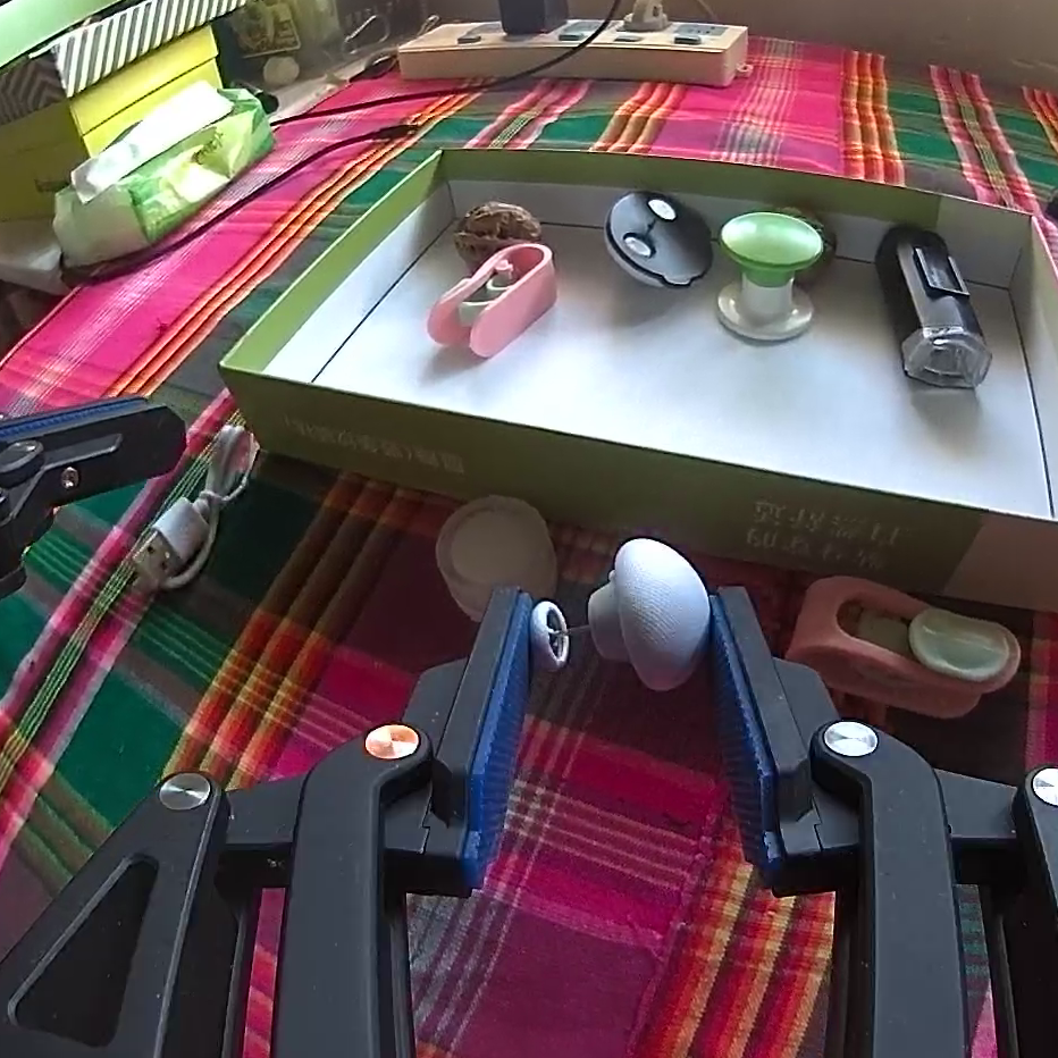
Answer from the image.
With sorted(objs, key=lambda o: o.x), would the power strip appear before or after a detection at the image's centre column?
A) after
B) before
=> A
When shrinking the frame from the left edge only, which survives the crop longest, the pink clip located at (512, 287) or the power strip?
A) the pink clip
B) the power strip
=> B
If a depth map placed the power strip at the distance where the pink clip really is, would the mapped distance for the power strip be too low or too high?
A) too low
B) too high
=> A
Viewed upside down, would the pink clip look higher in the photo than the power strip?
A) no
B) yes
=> B
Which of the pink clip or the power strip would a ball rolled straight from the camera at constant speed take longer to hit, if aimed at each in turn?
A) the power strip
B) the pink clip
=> A
